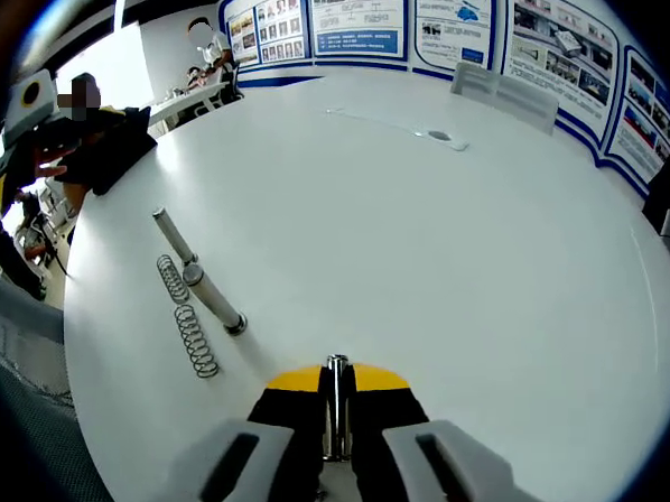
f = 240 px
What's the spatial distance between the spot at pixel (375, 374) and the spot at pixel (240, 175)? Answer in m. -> ~0.266 m.
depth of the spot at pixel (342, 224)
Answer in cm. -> ~19.6 cm.
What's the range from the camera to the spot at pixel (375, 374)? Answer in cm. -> ~9.0 cm.
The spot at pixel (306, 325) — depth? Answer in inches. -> ~5.5 in.
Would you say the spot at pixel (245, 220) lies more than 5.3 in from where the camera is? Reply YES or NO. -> YES.
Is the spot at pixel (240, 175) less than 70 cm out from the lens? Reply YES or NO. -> YES.
